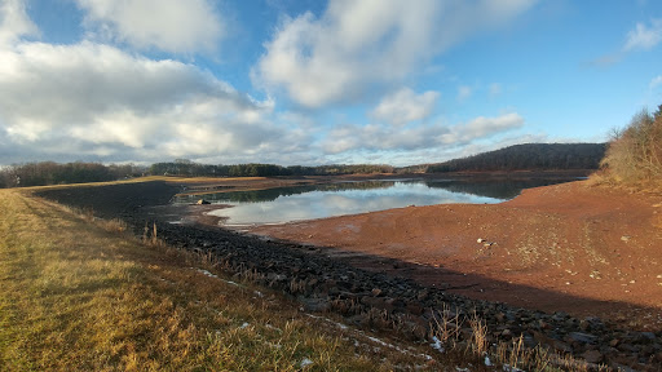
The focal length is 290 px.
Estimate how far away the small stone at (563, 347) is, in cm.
525.0
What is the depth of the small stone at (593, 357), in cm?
482.8
